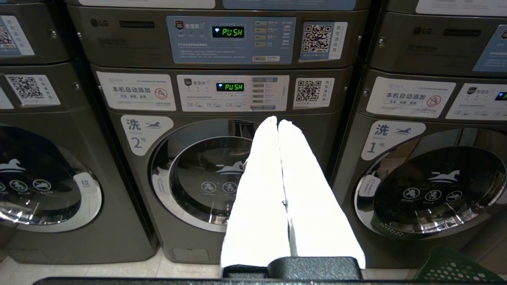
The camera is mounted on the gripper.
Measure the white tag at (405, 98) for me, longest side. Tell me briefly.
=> 19 cm, roughly.
